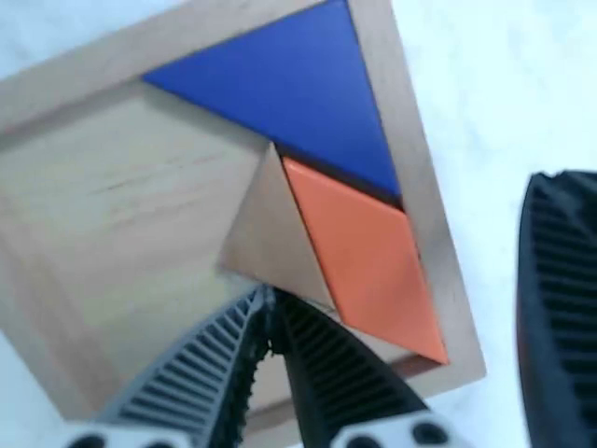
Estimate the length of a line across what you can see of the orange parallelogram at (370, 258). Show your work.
Real size ≈ 2.5 cm
Edge pixels: (323, 276), (415, 242)
Apparent size = √((415 − 323)² + (276 − 242)²) = 98 px
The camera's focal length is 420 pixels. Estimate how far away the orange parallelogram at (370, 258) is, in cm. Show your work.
Depth = focal length × real size ÷ apparent size = 420 × 2.5 ÷ 98 = 10.7 cm
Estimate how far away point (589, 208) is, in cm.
7.4
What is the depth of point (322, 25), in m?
0.09
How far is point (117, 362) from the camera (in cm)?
12.3
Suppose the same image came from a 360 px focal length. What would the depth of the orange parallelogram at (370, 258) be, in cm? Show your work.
Depth = focal length × real size ÷ apparent size = 360 × 2.5 ÷ 98 = 9.2 cm
